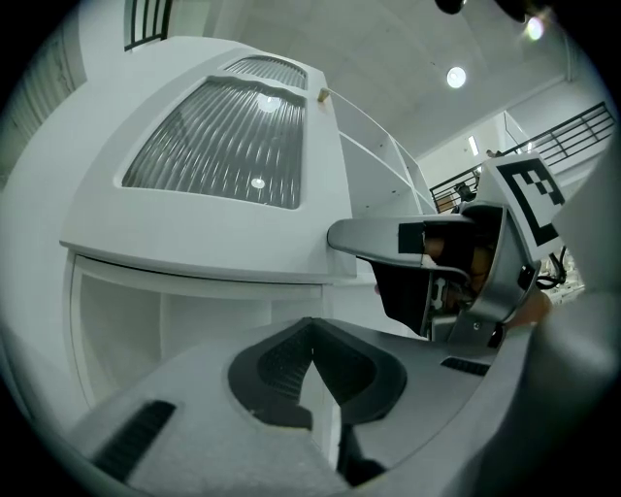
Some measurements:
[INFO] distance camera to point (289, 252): 125 millimeters
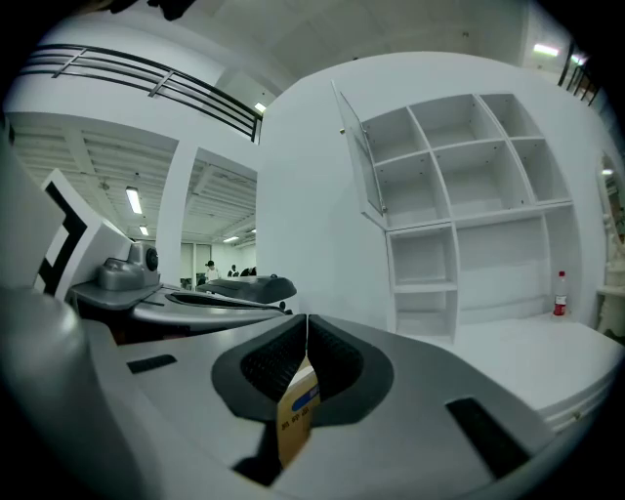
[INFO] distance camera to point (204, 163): 1511 millimeters
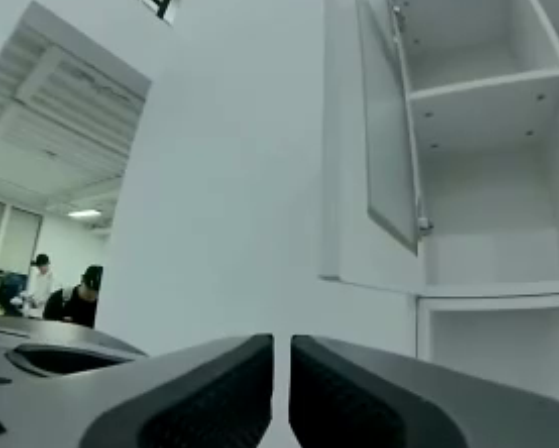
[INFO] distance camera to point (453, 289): 363 millimeters
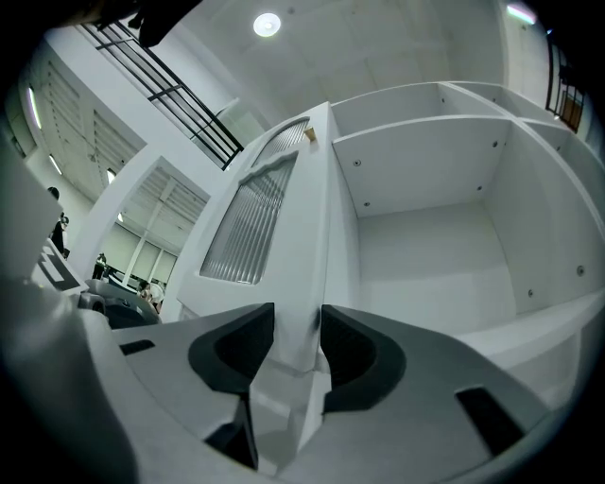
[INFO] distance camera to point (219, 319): 62 millimeters
